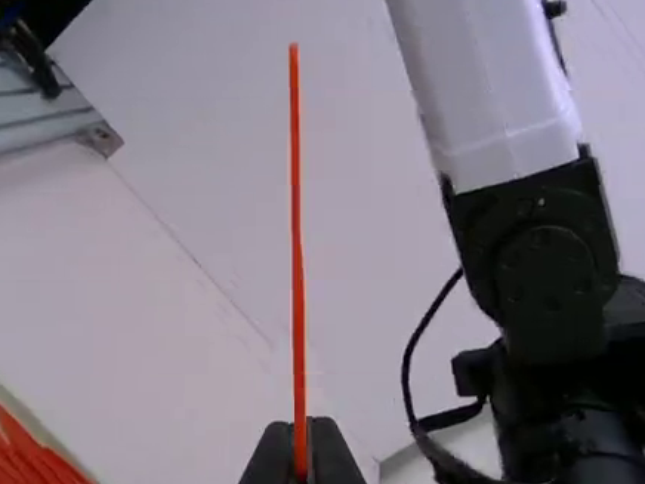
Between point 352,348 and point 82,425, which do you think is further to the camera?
point 352,348

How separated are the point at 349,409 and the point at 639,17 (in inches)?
25.24

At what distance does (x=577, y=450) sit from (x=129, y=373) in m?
0.461

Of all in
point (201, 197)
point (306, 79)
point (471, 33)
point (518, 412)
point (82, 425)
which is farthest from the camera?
point (201, 197)

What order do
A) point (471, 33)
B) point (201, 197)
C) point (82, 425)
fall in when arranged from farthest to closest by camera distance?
point (201, 197)
point (82, 425)
point (471, 33)

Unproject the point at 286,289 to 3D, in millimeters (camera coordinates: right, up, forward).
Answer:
(-52, -67, 825)

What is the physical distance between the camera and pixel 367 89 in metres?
0.732

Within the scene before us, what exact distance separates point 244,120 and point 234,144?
3.5cm

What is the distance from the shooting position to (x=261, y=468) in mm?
75

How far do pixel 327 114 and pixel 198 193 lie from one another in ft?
0.677

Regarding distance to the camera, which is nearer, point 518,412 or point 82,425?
point 518,412

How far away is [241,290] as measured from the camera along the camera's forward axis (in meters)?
0.832

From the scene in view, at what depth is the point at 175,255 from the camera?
79.1cm

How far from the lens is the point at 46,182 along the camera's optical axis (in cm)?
65.3

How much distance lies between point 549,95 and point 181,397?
1.695 feet

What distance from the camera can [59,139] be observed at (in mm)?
706

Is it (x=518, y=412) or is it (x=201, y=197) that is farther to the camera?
(x=201, y=197)

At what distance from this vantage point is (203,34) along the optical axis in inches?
28.78

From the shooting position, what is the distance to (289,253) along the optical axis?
80.8 cm

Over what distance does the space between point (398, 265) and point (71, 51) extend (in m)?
0.524

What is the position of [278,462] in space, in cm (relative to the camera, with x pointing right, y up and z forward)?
(-0.6, -2.9, 7.6)

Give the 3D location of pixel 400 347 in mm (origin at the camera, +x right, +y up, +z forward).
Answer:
(111, -150, 837)

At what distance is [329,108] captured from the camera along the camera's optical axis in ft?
2.440
